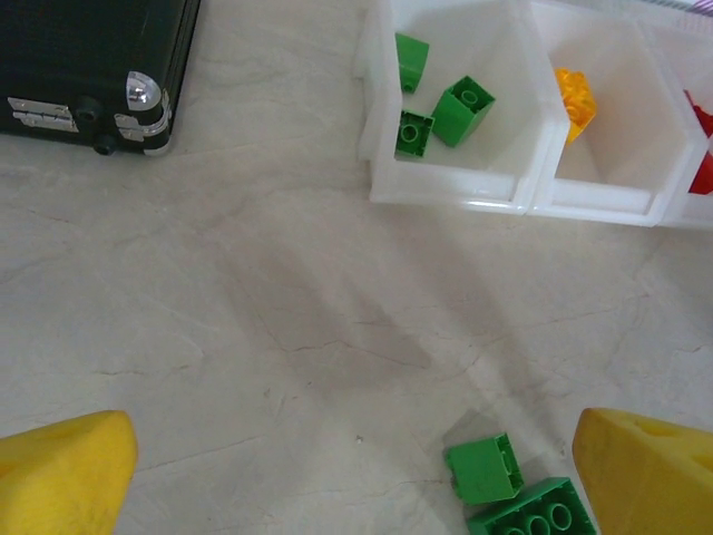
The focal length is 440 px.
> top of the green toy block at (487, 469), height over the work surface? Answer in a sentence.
Its top is 3.2 centimetres up.
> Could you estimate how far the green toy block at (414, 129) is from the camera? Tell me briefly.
Close to 34.0 centimetres.
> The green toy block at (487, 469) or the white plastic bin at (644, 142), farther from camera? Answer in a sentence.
The white plastic bin is the farther one.
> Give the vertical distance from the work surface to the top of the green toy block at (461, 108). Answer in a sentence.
Its top is 4.7 centimetres up.
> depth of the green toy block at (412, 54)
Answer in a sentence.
Its depth is about 36.7 centimetres.
